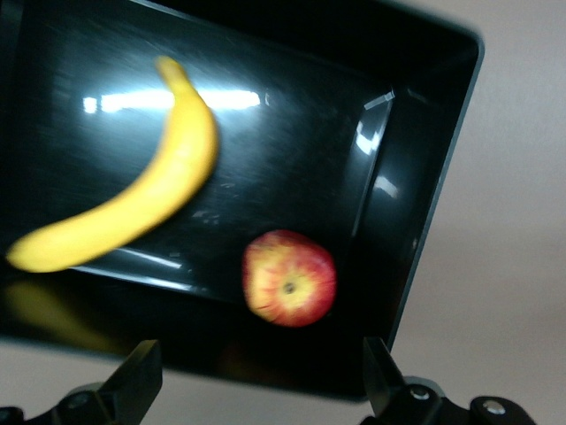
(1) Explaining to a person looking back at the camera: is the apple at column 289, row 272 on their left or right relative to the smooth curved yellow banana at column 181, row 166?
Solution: Left.
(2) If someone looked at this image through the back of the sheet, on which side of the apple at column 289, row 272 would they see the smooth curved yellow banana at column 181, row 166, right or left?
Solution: Right.
